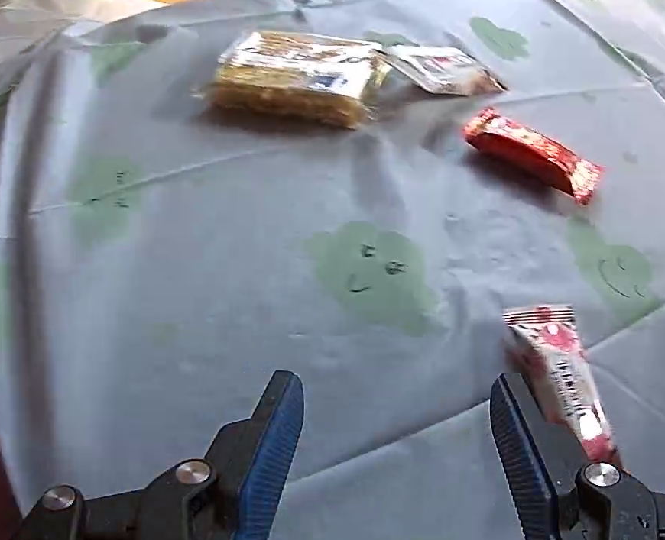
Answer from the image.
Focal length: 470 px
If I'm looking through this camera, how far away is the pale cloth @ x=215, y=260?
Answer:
Close to 0.211 m.
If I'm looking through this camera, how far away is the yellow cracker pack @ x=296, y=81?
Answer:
Close to 0.258 m.
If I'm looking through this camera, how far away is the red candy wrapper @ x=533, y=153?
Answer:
Close to 0.235 m.
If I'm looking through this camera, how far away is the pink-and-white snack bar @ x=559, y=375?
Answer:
Close to 0.160 m.
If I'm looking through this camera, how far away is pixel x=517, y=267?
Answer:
Close to 0.208 m.
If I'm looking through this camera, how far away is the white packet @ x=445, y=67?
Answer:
Close to 0.273 m.
